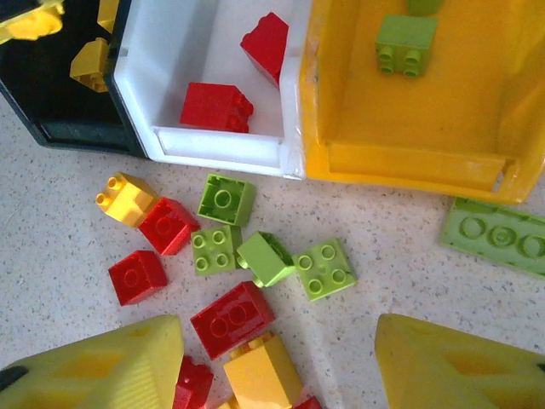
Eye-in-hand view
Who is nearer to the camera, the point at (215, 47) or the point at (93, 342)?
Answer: The point at (93, 342).
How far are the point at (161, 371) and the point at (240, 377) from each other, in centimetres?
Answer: 14.4 centimetres.
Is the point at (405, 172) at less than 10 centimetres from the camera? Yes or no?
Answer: No.
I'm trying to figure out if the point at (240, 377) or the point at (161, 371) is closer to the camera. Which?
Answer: The point at (161, 371).
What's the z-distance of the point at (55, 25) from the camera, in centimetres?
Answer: 22.3 centimetres.
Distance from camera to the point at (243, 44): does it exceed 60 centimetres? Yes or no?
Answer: No.
